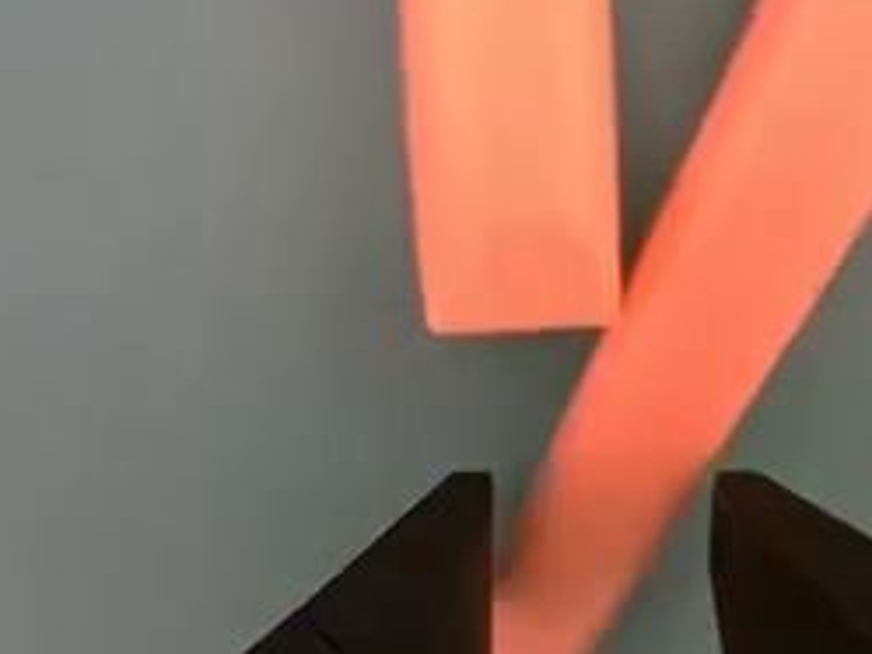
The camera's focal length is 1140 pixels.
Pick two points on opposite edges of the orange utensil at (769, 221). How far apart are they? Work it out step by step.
True size ≈ 1.7 cm
Edges: (683, 169), (836, 261)
Size in the image = √((836 − 683)² + (261 − 169)²) = 179 px
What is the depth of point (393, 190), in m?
0.12
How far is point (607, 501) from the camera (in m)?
0.11
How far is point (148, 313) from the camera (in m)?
0.12
